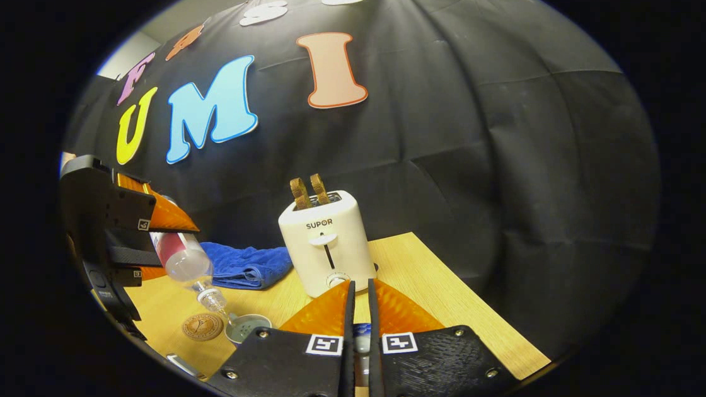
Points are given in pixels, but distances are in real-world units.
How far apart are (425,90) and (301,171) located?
1.286ft

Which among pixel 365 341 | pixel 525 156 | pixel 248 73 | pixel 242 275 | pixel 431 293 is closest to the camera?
pixel 365 341

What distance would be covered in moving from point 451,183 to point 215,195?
1.935 ft

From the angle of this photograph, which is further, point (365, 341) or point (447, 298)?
point (447, 298)

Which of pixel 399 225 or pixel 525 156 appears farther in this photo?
pixel 399 225

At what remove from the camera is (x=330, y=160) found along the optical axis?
0.479 m

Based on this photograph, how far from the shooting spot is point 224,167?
43.6 cm

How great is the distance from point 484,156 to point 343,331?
432mm

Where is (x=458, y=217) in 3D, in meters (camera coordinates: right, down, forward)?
(0.250, 0.052, 0.433)

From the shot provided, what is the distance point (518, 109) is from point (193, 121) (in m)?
0.778

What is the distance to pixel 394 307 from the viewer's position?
0.098m

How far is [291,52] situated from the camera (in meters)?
0.413

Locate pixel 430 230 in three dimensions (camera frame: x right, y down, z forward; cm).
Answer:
(19.7, 9.5, 48.2)

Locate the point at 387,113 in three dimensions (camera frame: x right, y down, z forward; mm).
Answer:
(88, -247, 474)

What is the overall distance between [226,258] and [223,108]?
1.451 feet

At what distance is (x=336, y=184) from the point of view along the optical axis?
489mm

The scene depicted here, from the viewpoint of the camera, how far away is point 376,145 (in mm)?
483

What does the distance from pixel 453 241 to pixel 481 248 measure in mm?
76

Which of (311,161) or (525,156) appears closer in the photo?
(525,156)

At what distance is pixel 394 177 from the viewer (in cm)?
49.5

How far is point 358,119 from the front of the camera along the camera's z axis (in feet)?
1.546

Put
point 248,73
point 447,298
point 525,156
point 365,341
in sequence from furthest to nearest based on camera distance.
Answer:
point 248,73 > point 525,156 > point 447,298 > point 365,341

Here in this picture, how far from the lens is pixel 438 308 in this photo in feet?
0.667
